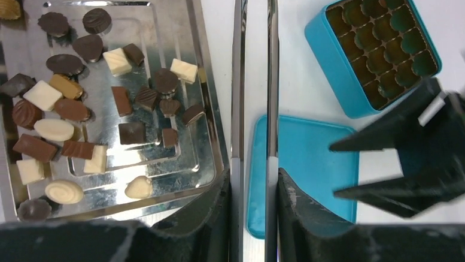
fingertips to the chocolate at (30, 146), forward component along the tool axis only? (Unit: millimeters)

99

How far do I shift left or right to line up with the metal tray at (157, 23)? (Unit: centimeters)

13.7 to the left

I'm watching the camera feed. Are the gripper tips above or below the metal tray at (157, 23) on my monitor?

below

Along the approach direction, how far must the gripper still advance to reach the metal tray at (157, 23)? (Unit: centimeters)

27.6

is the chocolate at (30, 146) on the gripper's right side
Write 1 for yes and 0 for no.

0

